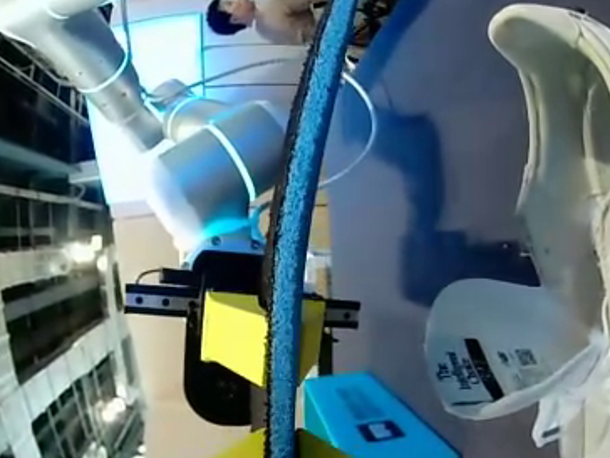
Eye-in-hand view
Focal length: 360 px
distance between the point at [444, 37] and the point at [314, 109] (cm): 40.3
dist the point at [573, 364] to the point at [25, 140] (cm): 610.2
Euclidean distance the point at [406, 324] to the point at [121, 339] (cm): 712.9
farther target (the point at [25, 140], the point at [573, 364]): point at [25, 140]
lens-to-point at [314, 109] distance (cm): 7.8
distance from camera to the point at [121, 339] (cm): 618.3
